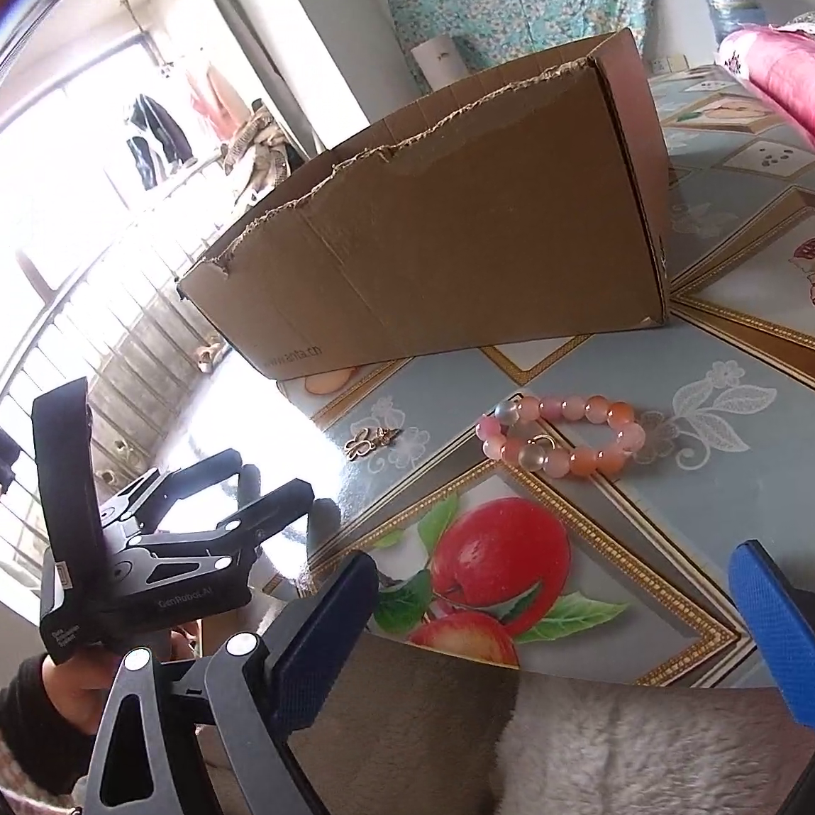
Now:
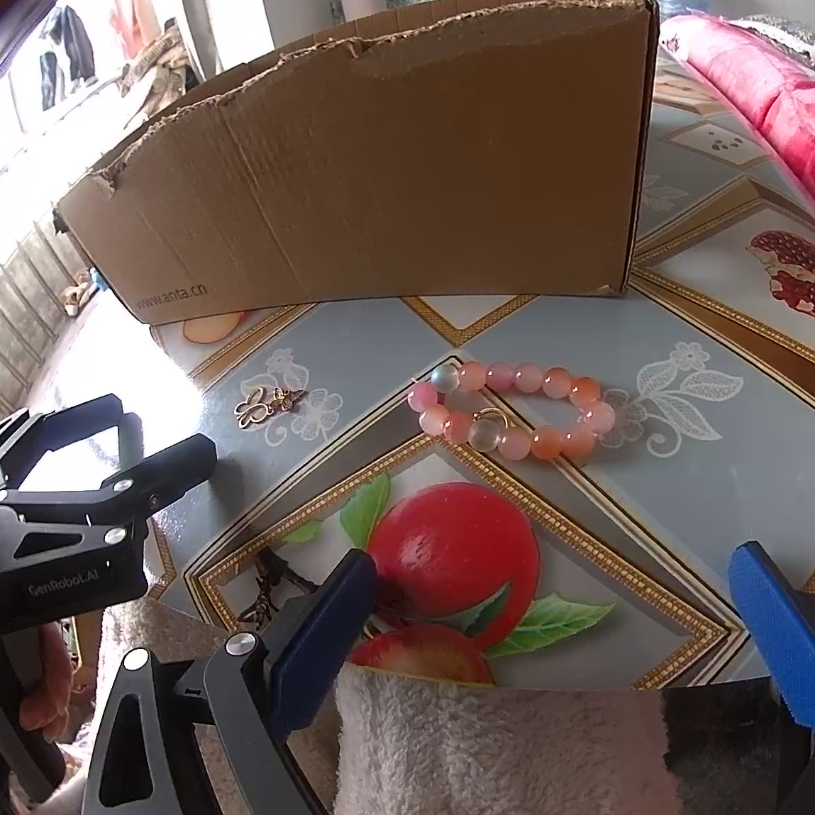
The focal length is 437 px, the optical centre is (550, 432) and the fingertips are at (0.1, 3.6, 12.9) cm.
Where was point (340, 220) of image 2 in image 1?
[415, 289]
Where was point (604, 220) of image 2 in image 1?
[628, 261]
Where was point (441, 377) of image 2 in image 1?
[503, 412]
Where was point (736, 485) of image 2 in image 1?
[761, 494]
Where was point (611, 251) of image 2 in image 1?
[644, 288]
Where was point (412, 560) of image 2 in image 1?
[468, 561]
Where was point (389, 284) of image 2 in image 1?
[465, 337]
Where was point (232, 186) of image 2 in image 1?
[323, 267]
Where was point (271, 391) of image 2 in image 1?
[374, 430]
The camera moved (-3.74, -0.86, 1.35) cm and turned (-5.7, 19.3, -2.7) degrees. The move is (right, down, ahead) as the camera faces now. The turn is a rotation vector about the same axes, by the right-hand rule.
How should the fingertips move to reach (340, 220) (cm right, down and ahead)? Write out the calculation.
Same point in image 1: (415, 289)
Lens distortion: too large to triangulate
Depth by eye ~ 13.4 cm
Right of the camera ~ -7.7 cm
Down from the camera ~ -7.8 cm
Offset = (right, down, depth) - fingertips = (-7.7, -7.8, 13.4) - (0.1, 3.6, 12.9) = (-7.8, -11.4, 0.5) cm
Is that point where the fingertips would close? no
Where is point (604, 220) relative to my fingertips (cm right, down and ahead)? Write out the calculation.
Same point in image 1: (628, 261)
Lens distortion: noticeable, but triangulation still works here
Corrected for the turn = (628, 261) rotated by (5.7, -19.3, 2.7) degrees = (489, 210)
Parallax in x = 489 - 604 = -115 px
Pixels from centre = 489 - 550 = -61 px
Depth = (focal length * move right - pixels from centre * move ahead) / parallax = (437 * (-3.74) - (-61) * 1.35) / (-115) = (-1634.38 - (-82.35)) / (-115) = -1552.03 / (-115) = 13.5 cm
Right of the camera ~ 1.8 cm
Down from the camera ~ -7.2 cm
Offset = (right, down, depth) - fingertips = (1.8, -7.2, 13.5) - (0.1, 3.6, 12.9) = (1.7, -10.8, 0.6) cm
Is that point where the fingertips would close? no
